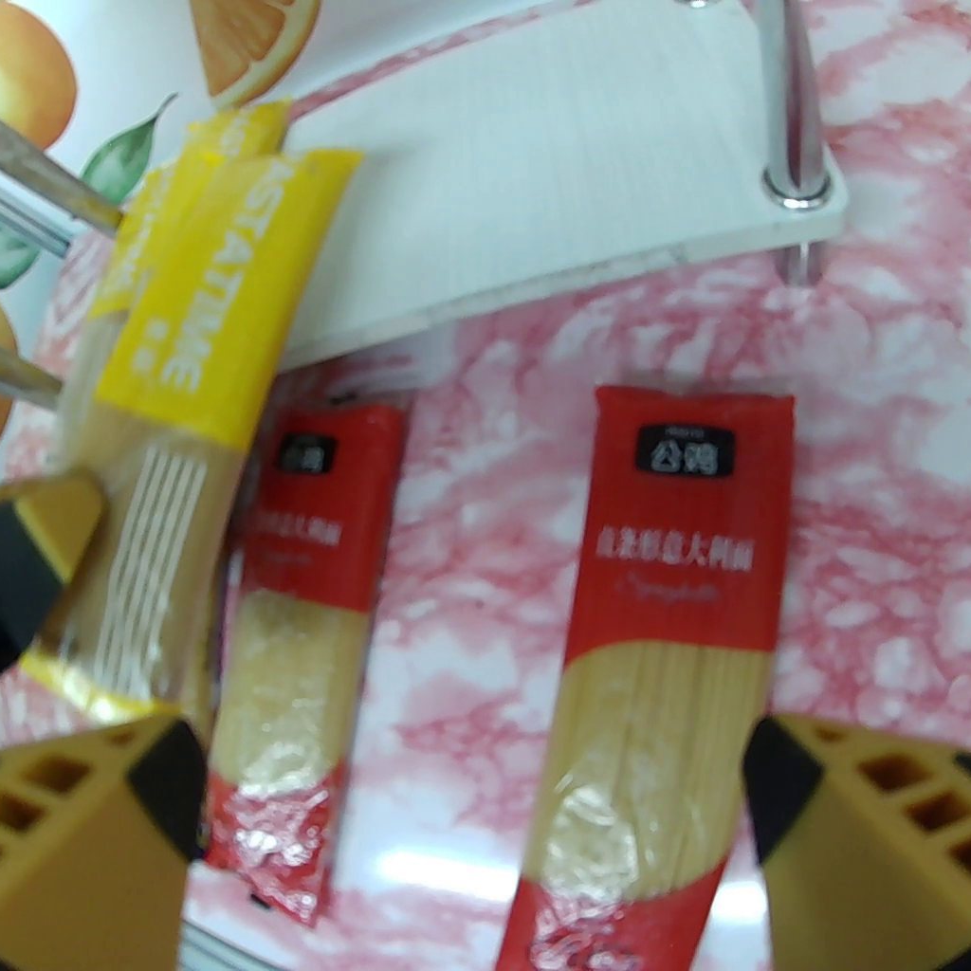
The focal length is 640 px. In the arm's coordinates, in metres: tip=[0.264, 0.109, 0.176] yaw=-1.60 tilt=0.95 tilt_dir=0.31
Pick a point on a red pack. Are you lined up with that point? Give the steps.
Red pack: pixel (672, 587)
Where the gripper would land if lowered vertically: (654, 728)
Gap right in the picture ≈ 0.010 m
Gap up in the picture ≈ 0.053 m
Picture right, in the arm's axes = (cos(yaw), sin(yaw)) = (cos(-1.60), sin(-1.60)) = (-0.029, -1.000)
Picture up, in the arm's axes = (-sin(yaw), cos(yaw)) = (1.000, -0.029)
Move = gap right × picture right + gap up × picture up = 0.010 × (-0.029, -1.000) + 0.053 × (1.000, -0.029) = (0.053, -0.012) m
New position = tip + move = (0.264, 0.109) + (0.053, -0.012) = (0.317, 0.097) m
Length of the move = √(0.053² + (-0.012)²) = 0.054 m
Lined up (within 0.02 m)? 0.054 ≥ 0.02, so no
